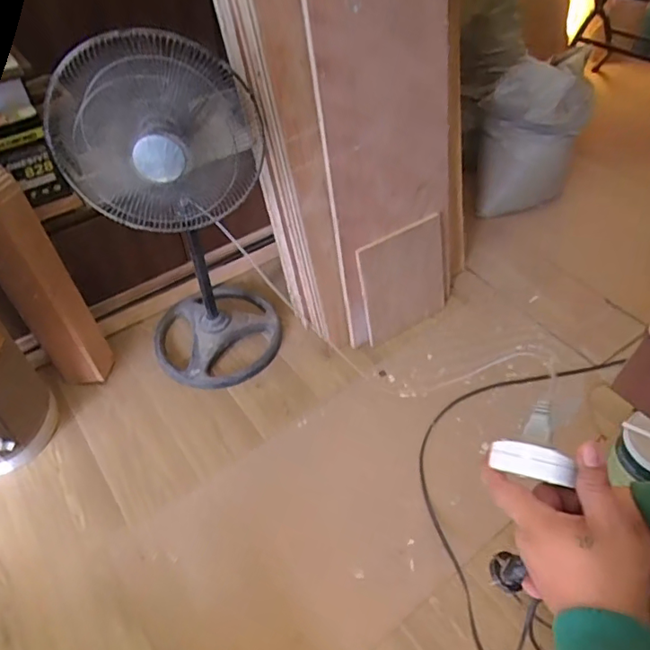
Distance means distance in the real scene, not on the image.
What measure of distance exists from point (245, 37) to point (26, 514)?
124.4cm

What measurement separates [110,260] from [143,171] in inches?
26.09

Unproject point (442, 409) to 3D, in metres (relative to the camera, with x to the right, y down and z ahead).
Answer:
(0.321, 0.233, 1.447)

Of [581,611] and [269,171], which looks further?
[269,171]

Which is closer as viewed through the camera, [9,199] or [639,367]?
[639,367]

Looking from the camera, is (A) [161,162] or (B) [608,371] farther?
(B) [608,371]

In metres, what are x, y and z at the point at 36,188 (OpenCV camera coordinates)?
(-0.770, -0.365, 1.408)

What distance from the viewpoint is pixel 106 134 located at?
1.08 m

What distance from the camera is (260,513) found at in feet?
4.14

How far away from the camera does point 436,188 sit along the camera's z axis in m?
1.49

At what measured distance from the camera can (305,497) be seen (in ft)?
4.30

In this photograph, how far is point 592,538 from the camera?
35.4 centimetres

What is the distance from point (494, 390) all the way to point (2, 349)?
124.9 centimetres

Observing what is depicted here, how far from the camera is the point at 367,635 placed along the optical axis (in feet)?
3.72

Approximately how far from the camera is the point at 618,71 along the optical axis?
201.1 centimetres

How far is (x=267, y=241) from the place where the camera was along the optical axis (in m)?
1.76

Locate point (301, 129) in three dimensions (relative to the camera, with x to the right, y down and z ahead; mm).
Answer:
(-55, -455, 1230)

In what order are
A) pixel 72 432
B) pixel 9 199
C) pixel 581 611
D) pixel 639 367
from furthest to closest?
pixel 72 432
pixel 9 199
pixel 639 367
pixel 581 611

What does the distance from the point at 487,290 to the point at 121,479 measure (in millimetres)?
1201

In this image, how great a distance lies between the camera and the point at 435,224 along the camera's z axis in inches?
58.64

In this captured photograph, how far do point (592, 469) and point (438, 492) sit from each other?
99.9 cm

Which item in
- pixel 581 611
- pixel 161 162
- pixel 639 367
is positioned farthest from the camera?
pixel 161 162

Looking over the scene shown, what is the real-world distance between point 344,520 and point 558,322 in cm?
87.2
